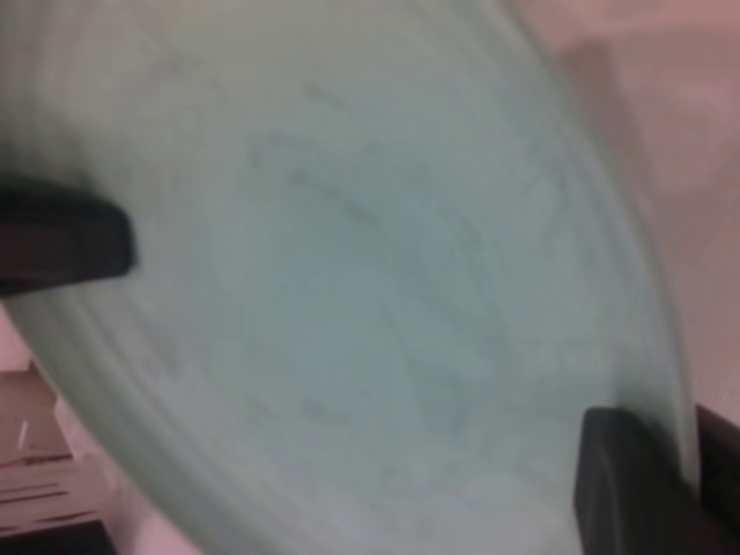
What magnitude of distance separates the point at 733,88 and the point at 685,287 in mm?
61

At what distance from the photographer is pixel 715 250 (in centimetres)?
21.2

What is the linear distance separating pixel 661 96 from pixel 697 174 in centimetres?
2.9

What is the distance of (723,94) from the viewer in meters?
0.212

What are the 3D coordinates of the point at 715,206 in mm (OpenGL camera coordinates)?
(105, 23, -213)

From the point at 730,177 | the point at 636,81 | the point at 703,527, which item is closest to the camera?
the point at 703,527

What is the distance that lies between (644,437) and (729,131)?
0.451 ft

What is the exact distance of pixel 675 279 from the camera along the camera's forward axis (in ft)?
0.725

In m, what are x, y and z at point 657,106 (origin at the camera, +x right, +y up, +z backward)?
(0.094, 0.057, -0.227)

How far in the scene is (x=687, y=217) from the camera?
0.219m

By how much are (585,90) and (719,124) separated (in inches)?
1.95

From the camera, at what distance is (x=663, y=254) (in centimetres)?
22.4

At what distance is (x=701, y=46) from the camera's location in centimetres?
21.7

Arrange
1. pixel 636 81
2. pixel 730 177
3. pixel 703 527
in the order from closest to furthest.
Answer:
pixel 703 527, pixel 730 177, pixel 636 81

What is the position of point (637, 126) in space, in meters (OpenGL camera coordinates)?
(0.090, 0.051, -0.232)

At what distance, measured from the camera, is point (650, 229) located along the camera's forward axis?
0.748 ft

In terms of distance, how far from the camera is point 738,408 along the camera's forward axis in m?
0.206

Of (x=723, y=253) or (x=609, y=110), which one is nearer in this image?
(x=723, y=253)

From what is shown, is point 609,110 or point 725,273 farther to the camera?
point 609,110

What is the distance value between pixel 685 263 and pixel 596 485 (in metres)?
0.132

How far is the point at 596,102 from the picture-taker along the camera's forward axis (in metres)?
0.244

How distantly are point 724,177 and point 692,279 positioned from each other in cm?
3.2
